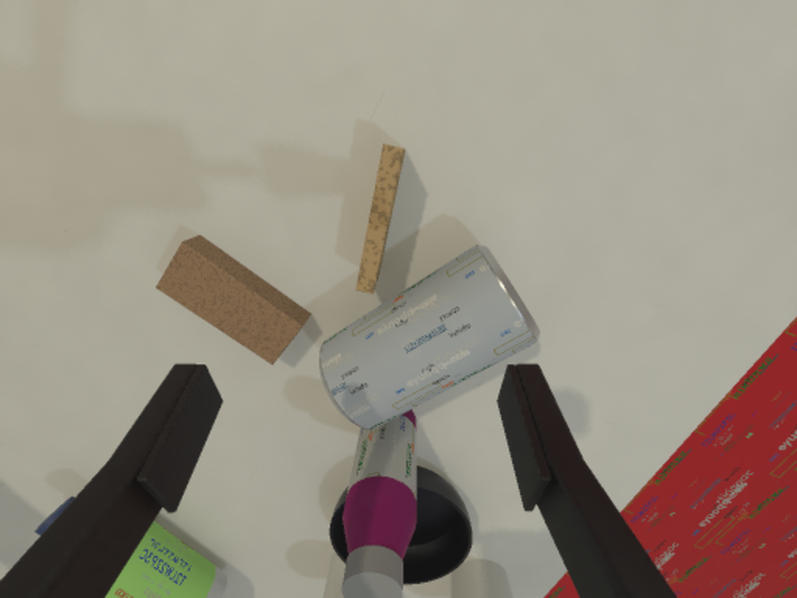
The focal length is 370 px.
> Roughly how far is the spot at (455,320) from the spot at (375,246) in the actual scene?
5.9 centimeters
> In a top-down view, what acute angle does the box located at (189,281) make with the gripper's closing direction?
38°
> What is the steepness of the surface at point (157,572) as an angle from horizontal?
73°
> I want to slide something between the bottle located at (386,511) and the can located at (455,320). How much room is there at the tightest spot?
1.1 centimeters
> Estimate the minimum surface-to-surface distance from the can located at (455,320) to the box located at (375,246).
1.1 centimeters
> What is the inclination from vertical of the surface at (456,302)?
51°
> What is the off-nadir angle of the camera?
22°
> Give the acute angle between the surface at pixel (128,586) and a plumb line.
47°
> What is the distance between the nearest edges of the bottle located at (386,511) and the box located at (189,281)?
8.0 centimeters
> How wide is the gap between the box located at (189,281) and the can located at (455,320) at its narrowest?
1.8 centimeters
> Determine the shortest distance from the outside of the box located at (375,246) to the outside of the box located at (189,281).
5.1 centimeters
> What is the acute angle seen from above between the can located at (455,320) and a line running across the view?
35°
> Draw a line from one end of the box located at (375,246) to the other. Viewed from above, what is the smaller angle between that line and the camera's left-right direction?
78°
